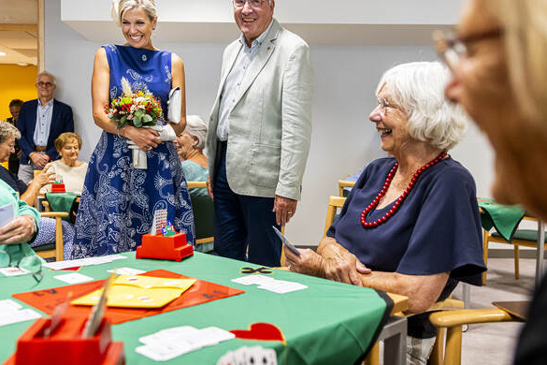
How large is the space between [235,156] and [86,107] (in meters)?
4.05

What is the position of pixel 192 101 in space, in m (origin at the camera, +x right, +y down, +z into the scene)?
(-1.00, -0.99, 6.25)

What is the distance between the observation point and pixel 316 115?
6.33 m

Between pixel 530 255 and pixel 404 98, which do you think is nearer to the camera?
pixel 404 98

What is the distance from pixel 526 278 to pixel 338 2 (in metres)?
3.38

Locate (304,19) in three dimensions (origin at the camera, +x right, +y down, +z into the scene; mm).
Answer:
(309, -1658, 5235)

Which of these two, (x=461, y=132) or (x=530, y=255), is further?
(x=530, y=255)

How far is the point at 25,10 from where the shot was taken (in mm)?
6263

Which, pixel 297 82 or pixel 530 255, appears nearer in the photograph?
pixel 297 82

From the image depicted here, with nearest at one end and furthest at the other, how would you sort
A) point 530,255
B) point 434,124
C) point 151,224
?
point 434,124 → point 151,224 → point 530,255

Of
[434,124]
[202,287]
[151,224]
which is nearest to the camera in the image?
[202,287]

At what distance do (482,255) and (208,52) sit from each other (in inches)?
201

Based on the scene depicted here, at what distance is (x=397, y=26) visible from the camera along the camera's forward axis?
5.39 m

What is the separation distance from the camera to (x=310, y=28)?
5416mm

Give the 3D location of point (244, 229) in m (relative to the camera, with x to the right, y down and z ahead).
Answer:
(-0.16, 0.25, 2.77)

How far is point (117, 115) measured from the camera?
2453mm

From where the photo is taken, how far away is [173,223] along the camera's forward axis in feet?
8.47

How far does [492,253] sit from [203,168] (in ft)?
13.0

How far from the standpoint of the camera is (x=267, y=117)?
8.68 ft

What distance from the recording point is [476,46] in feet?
1.90

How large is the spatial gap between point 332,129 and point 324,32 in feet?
4.08

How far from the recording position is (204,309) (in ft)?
3.78

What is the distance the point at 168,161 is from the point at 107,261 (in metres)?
1.03
